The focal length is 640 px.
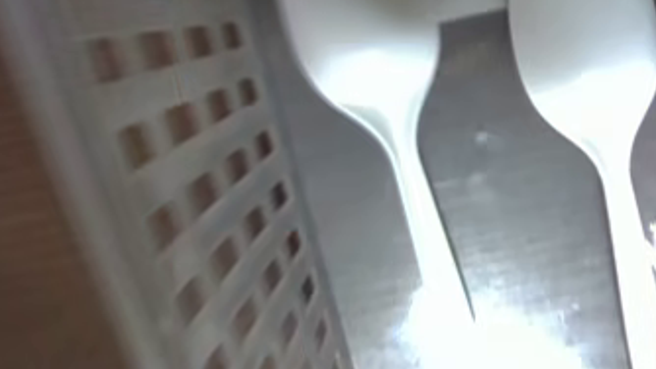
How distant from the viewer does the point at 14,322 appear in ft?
0.678

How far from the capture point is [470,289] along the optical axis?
0.182m

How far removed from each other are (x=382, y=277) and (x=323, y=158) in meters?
0.039

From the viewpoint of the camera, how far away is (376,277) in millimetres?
185

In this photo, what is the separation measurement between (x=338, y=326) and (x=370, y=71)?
0.076 meters

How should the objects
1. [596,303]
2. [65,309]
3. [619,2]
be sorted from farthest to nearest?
[65,309]
[596,303]
[619,2]

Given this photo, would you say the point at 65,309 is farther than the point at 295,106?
Yes

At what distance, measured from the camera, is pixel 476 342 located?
187 mm

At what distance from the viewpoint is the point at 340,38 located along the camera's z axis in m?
0.167

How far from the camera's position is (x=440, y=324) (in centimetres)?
18.6

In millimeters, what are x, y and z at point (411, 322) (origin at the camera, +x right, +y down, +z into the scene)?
(25, 41, 187)

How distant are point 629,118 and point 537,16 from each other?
0.037m

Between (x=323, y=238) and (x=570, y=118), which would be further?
(x=323, y=238)

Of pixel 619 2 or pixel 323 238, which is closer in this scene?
pixel 619 2

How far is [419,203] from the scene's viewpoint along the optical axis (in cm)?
17.7

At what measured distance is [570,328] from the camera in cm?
18.2

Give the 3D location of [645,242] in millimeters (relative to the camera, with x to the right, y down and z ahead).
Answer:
(91, 16, 171)

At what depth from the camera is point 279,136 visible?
0.174 metres

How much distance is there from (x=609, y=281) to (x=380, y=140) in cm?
7.9

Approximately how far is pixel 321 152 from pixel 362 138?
0.039 ft

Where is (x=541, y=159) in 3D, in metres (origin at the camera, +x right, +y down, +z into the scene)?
(0.059, -0.007, 0.170)

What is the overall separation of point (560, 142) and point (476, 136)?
2.3 cm

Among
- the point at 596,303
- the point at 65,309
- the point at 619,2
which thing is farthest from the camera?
the point at 65,309
